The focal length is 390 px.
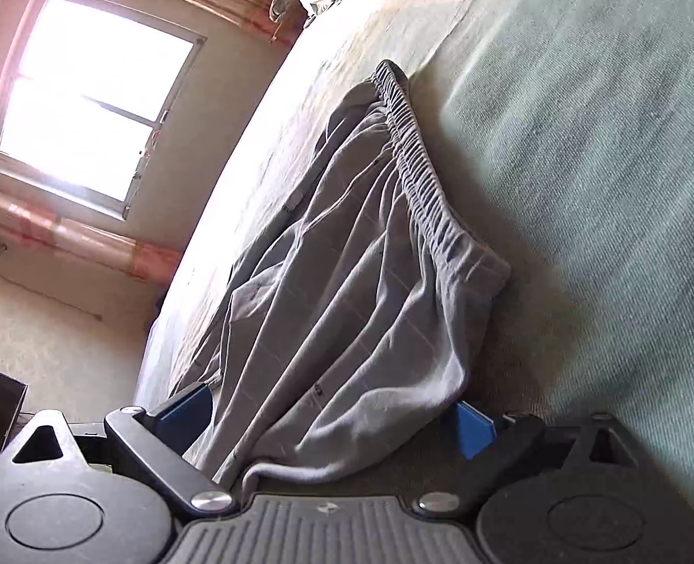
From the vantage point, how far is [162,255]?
2524 millimetres

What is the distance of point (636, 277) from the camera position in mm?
94

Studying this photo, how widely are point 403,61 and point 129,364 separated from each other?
2675mm

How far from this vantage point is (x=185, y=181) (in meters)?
2.41

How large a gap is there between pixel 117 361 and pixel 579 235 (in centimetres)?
278.1

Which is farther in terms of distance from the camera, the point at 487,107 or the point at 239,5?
the point at 239,5

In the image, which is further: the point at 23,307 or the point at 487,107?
the point at 23,307

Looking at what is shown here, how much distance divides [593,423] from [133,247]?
284.0 centimetres

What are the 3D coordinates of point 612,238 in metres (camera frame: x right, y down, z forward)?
(0.088, -0.015, 0.105)

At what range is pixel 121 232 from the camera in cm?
248.0

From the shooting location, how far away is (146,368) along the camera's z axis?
1.33 meters

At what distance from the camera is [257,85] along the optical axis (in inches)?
85.50

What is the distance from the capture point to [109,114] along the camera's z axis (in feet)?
6.97

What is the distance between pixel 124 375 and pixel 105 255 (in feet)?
2.82

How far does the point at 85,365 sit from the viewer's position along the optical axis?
6.798ft

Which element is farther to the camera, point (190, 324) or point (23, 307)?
point (23, 307)

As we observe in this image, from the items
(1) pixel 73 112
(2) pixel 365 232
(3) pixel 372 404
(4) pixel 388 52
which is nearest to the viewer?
(3) pixel 372 404

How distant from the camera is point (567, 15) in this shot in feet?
0.46

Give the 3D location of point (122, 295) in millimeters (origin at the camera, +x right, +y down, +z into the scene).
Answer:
(-1713, 89, 2595)

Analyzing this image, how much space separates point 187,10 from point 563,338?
263.5cm

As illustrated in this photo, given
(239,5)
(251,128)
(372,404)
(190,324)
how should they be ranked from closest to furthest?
(372,404), (190,324), (251,128), (239,5)

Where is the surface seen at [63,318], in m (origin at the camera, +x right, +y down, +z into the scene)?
(-2.040, 0.240, 2.226)

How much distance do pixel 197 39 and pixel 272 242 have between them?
232.5 cm
